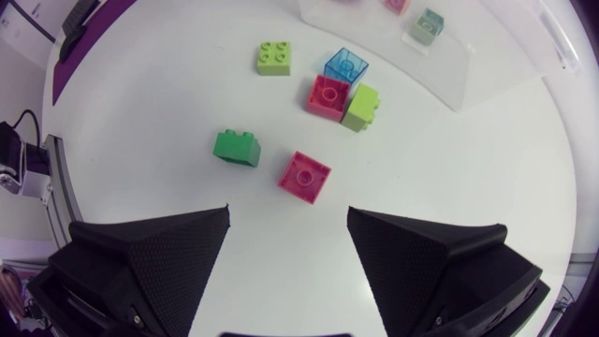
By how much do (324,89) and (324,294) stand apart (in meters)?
0.19

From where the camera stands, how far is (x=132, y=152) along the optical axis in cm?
20.2

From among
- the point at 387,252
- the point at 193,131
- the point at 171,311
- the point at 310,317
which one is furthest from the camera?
the point at 193,131

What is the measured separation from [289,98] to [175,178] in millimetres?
140

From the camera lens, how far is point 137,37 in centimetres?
24.5

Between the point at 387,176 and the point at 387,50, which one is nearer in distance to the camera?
the point at 387,176

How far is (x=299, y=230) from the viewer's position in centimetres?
17.9

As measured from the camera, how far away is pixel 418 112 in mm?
194

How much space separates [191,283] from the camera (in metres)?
0.06

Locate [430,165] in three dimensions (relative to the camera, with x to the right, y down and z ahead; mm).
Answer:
(141, 8, 183)

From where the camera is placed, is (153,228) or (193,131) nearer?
(153,228)

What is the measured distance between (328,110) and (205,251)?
0.479ft

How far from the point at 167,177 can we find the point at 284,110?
0.14 metres

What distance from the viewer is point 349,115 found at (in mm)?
169

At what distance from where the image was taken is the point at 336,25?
21.9 centimetres

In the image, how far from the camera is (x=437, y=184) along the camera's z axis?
0.18m

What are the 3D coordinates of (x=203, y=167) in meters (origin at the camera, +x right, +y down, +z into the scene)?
(-0.085, 0.009, 0.194)
